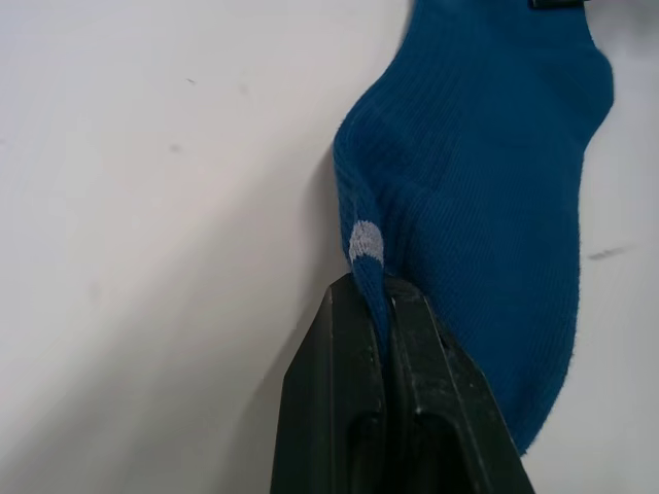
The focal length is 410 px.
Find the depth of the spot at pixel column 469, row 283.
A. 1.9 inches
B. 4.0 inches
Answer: B. 4.0 inches
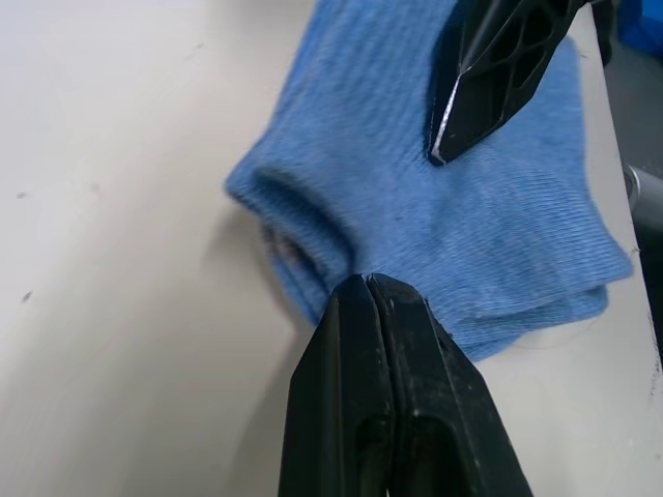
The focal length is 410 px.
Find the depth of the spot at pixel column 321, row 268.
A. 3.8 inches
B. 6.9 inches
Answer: A. 3.8 inches
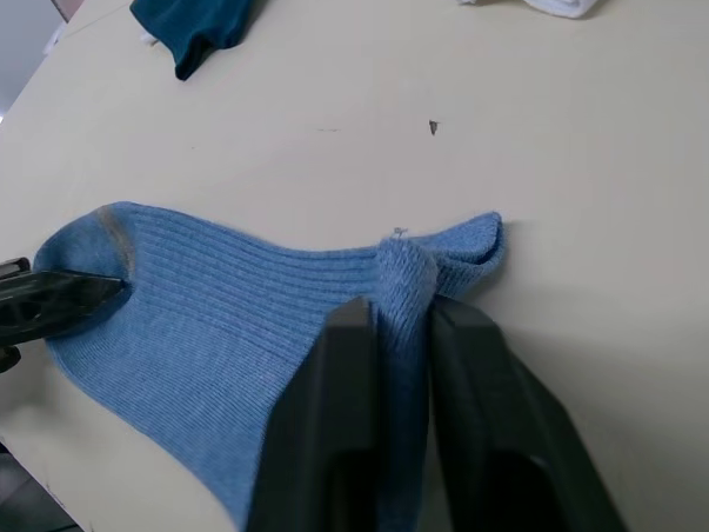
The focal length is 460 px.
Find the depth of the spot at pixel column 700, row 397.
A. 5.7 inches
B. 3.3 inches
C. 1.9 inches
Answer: B. 3.3 inches
